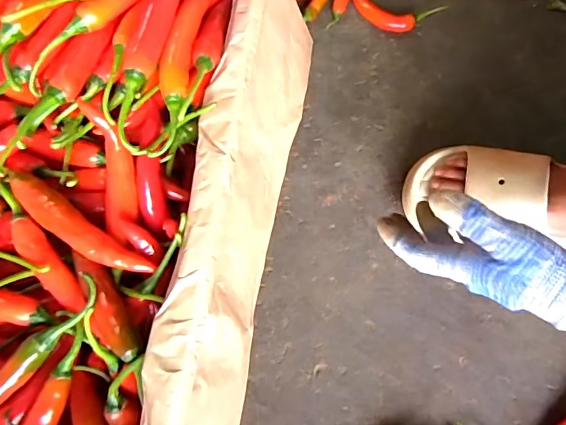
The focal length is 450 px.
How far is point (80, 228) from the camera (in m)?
0.28
